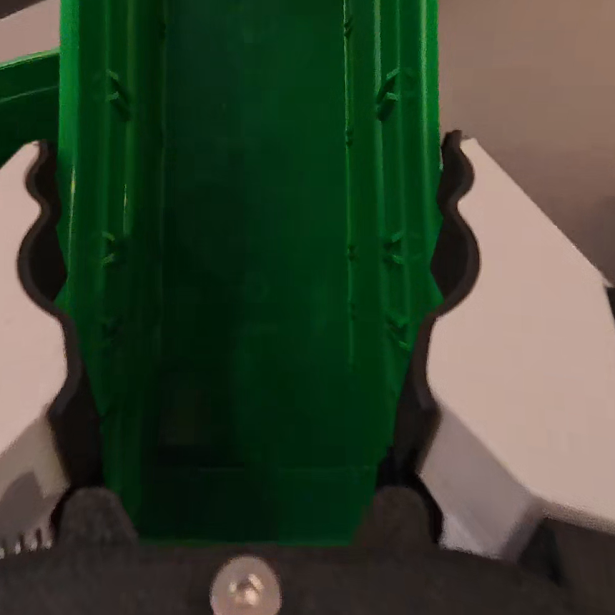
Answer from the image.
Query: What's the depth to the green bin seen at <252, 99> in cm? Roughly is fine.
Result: 20 centimeters
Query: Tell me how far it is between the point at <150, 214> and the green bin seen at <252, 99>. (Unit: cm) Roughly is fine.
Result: 6 centimeters
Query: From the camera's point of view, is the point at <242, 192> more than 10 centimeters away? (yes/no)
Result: yes
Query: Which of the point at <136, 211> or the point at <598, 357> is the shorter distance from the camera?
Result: the point at <598, 357>
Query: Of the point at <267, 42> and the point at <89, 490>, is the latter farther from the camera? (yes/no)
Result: no
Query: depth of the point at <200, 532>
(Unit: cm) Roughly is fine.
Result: 19 centimeters
